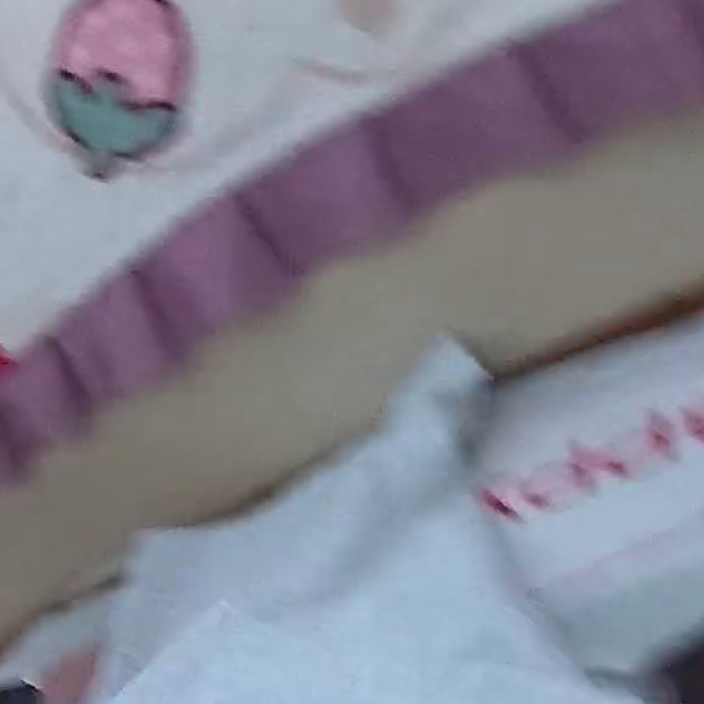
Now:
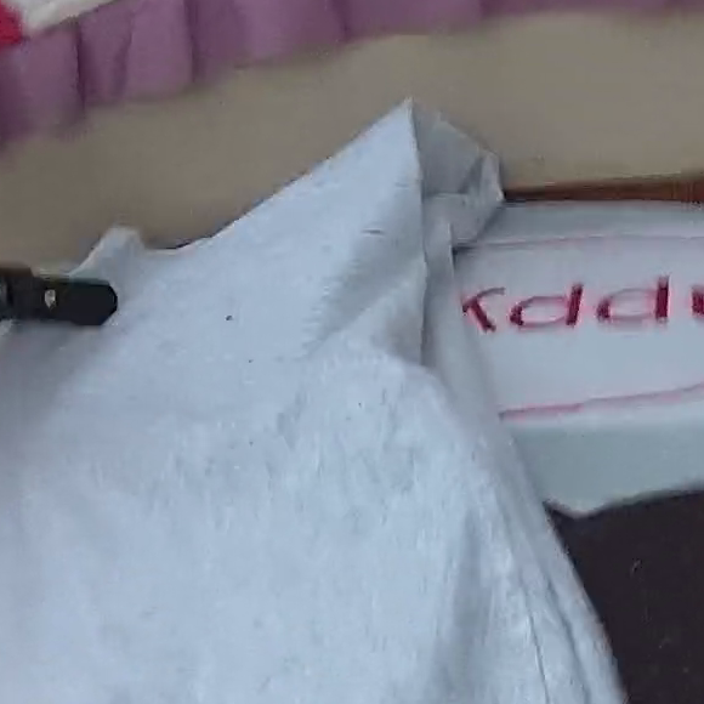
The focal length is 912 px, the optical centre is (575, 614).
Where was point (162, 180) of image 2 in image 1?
[180, 458]
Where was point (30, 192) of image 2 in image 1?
[66, 500]
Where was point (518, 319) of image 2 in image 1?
[536, 498]
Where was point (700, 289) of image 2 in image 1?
[693, 411]
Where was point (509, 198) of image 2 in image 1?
[498, 379]
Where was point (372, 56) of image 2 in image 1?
[324, 289]
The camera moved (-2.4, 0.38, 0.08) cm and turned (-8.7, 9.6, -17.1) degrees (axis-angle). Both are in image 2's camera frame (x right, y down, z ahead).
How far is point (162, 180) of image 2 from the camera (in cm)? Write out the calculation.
Match in image 1: (180, 458)
Lens distortion: too large to triangulate
Depth by eye: about 33.3 cm
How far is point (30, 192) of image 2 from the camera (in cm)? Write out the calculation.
Match in image 1: (66, 500)
Lens distortion: too large to triangulate
Depth by eye: about 33.6 cm
